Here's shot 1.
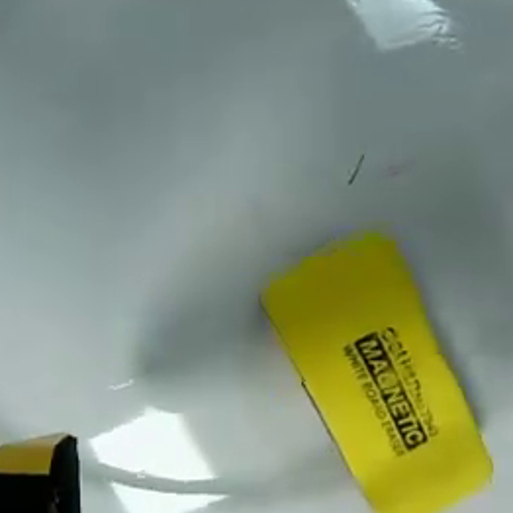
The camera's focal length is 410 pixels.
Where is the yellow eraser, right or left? Right.
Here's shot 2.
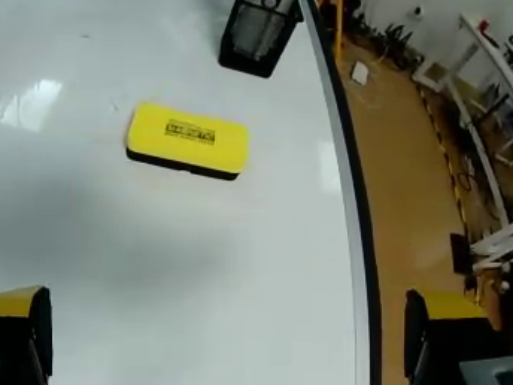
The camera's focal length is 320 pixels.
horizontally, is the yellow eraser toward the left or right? Left.
